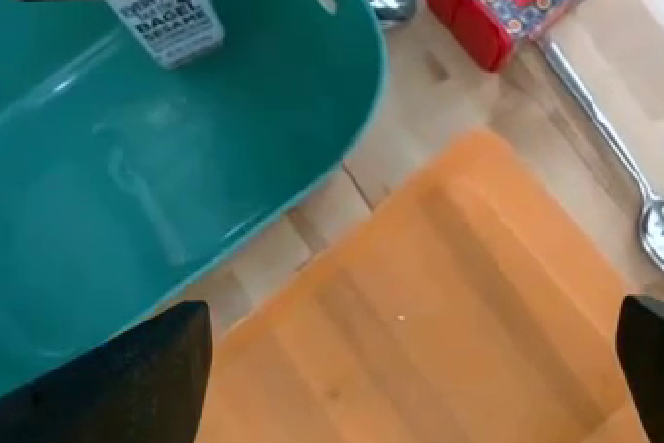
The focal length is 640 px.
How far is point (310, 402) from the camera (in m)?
0.366
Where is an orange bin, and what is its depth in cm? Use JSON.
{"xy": [433, 369], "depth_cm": 37.0}
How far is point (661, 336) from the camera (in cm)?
9.5
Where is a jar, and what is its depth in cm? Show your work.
Position in the image: (169, 22)
Edge pixels: (134, 36), (208, 0)
Size in pixels = sqrt((208 - 134)^2 + (36 - 0)^2) = 82 px
True size ≈ 4.2 cm
Distance from the camera = focal length * true size / size in pixels = 640 * 4.2 / 82 = 32.8 cm
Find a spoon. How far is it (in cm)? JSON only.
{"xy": [659, 218], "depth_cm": 37.1}
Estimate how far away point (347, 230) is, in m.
0.380
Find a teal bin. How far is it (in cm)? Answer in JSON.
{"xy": [44, 249], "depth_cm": 37.0}
